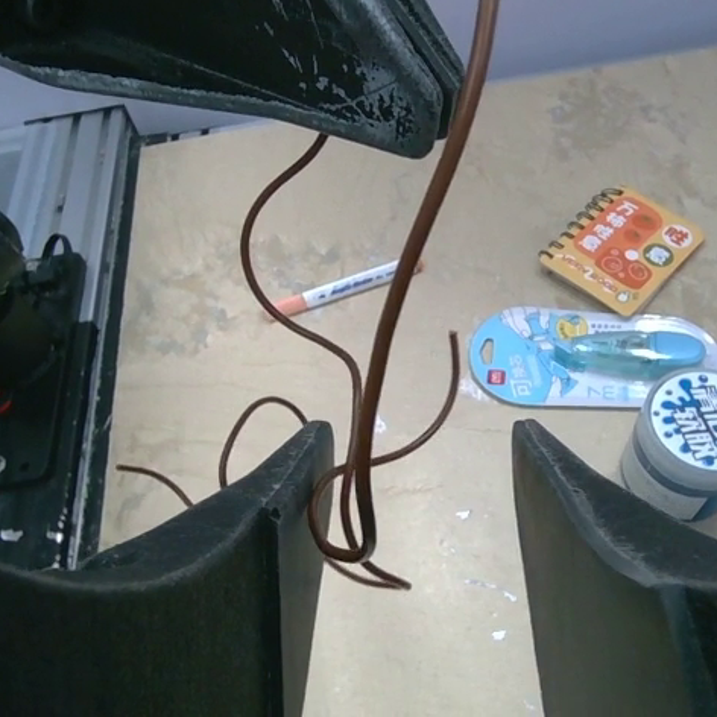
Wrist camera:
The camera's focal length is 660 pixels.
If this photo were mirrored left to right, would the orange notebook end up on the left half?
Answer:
yes
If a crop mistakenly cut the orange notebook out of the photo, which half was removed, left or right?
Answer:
right
